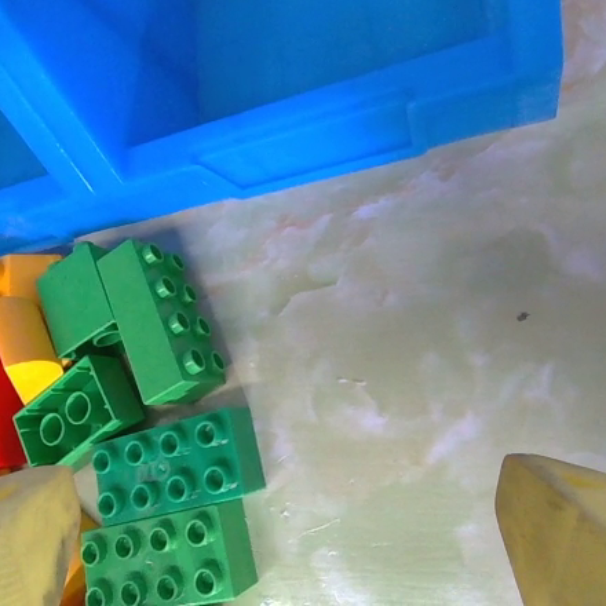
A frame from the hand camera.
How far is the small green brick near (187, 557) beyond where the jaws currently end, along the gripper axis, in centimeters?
6.1cm.
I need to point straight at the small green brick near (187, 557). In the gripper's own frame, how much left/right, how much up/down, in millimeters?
Left: 33mm and down: 98mm.
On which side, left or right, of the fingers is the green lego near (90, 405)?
Left.
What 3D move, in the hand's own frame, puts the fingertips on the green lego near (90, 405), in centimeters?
Left: 7.7cm, down: 6.6cm and forward: 10.5cm.
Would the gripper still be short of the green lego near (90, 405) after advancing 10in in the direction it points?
No.
